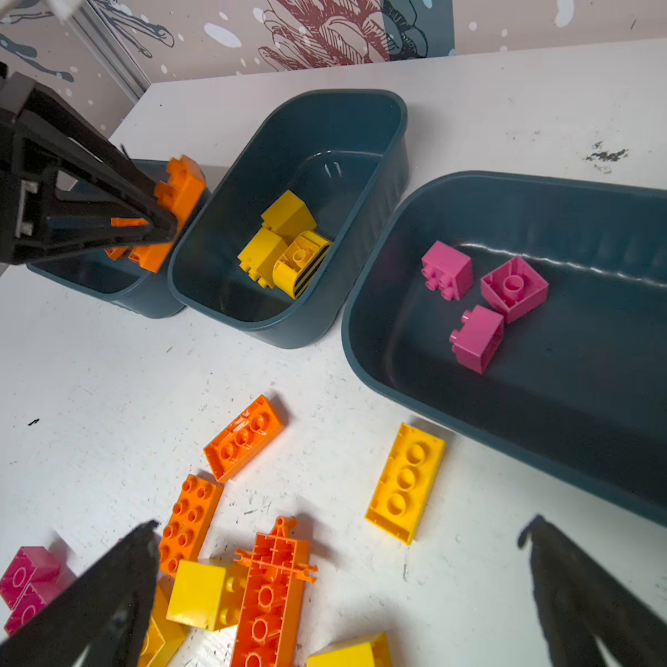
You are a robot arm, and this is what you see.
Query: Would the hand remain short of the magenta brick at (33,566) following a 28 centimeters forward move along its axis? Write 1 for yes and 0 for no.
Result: 0
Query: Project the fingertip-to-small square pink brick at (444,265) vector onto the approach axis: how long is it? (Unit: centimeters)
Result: I'd say 20.4 centimeters.
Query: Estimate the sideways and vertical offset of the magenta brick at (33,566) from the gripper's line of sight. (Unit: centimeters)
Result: Roughly 25.2 centimeters to the left and 21.4 centimeters down.
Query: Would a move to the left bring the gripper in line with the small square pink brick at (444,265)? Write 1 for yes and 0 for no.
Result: 0
